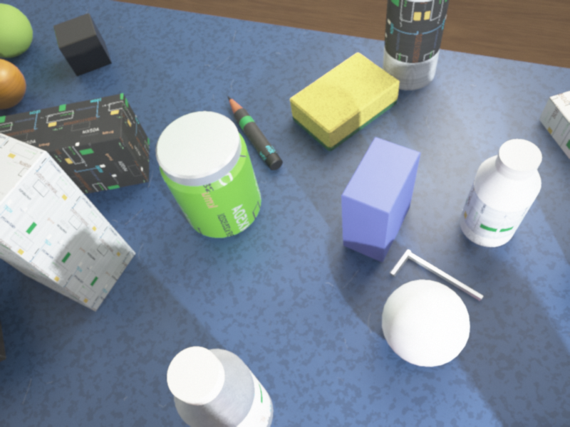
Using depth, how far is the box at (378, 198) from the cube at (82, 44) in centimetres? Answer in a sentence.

The box at (378, 198) and the cube at (82, 44) sit about 43.7 cm from each other.

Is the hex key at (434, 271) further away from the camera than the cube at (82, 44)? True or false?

false

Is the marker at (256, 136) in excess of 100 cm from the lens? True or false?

false

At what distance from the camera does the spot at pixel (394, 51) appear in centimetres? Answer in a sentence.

From the lens, the spot at pixel (394, 51) is about 52.0 cm away.

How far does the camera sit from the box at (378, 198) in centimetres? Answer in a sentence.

Along the camera's viewing axis, the box at (378, 198) is 38.3 cm out.

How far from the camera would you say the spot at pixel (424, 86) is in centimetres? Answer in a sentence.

From the lens, the spot at pixel (424, 86) is about 55.6 cm away.

